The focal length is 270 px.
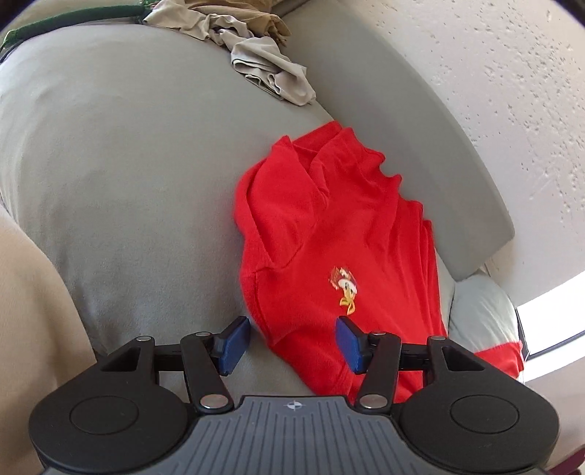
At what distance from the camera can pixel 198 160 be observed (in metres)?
0.20

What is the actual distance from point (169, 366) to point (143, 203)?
107 millimetres

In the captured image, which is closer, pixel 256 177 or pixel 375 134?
pixel 256 177

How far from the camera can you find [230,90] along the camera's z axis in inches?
12.35

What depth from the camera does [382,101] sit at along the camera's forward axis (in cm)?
55.5

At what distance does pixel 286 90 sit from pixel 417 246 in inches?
14.78

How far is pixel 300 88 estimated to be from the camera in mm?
430

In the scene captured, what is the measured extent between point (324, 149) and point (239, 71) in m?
0.20

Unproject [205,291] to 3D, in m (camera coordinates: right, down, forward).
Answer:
(-0.054, 0.020, 0.156)

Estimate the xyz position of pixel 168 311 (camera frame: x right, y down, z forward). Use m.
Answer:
(-0.071, 0.031, 0.137)

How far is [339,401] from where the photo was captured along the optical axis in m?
0.06

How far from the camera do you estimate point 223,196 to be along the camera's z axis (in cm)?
20.4

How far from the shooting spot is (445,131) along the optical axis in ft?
1.80

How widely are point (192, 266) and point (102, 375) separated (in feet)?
0.33

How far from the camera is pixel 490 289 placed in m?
0.61

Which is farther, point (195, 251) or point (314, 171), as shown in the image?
point (314, 171)

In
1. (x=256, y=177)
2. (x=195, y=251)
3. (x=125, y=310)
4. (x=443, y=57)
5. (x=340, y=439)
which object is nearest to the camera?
(x=340, y=439)
